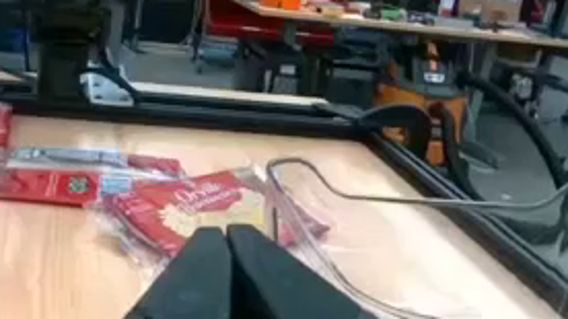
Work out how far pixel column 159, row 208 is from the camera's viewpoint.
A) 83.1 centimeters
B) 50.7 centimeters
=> B
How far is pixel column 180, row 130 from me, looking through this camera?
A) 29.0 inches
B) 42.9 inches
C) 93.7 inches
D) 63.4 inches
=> A
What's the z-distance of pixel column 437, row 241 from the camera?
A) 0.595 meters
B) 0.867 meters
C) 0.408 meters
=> A
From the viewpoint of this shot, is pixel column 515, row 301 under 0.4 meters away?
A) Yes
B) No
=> B
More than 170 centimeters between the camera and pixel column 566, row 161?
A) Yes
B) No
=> A
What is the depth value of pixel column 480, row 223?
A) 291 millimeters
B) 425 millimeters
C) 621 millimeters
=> C
